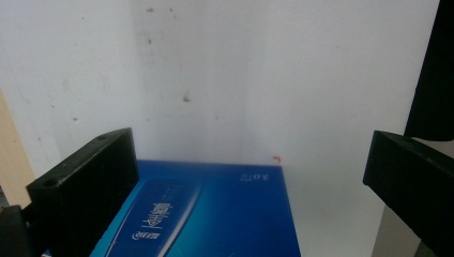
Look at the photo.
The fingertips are 164 mm off the table.
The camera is 268 mm above the table.
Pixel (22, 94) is 0 mm above the table.
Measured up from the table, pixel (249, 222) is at 105 mm.
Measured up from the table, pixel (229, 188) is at 56 mm.
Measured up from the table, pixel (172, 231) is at 122 mm.
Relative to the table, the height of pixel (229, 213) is 96 mm.
